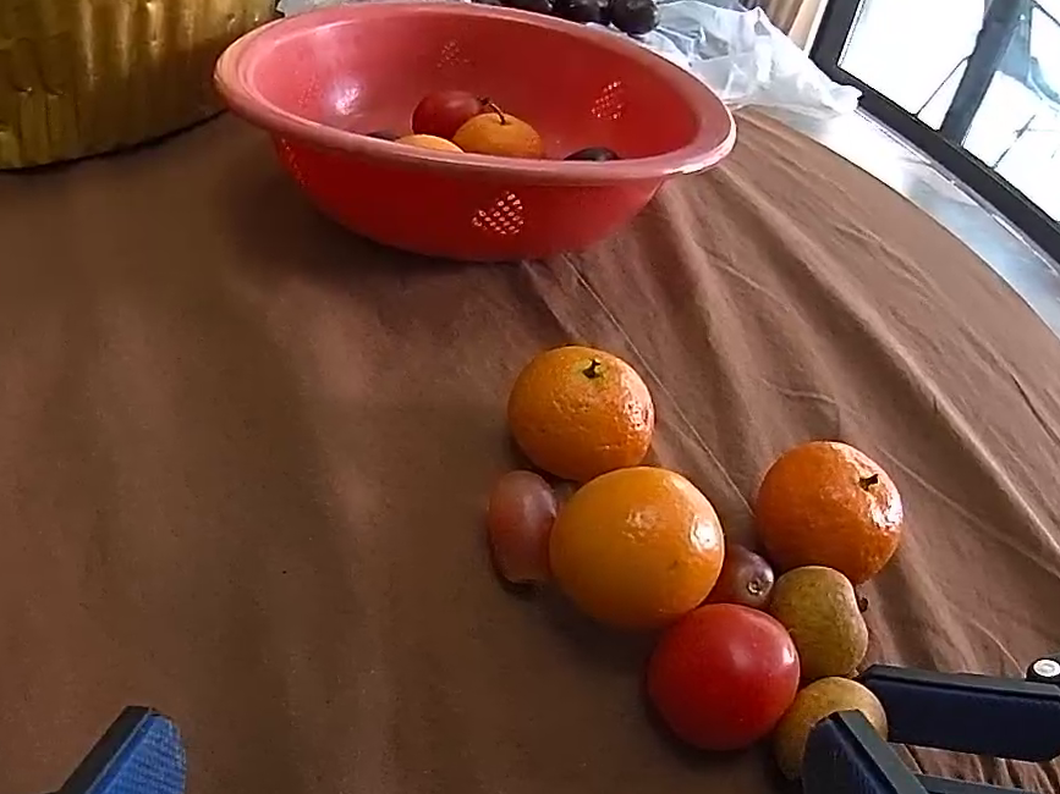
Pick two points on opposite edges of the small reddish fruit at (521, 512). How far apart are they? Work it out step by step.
True span ~ 2.7 cm
Opposite edges: (513, 585), (526, 471)
Apparent span = sqrt((526 - 513)**2 + (585 - 471)**2) = 115 px
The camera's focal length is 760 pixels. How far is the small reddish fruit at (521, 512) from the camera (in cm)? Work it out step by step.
Distance from the camera = focal length * true span / apparent span = 760 * 2.7 / 115 = 17.8 cm
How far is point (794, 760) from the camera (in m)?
0.145
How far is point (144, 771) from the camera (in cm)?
9.6
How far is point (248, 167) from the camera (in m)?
0.288
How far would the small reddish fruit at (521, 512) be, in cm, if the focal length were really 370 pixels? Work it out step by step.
Distance from the camera = focal length * true span / apparent span = 370 * 2.7 / 115 = 8.7 cm
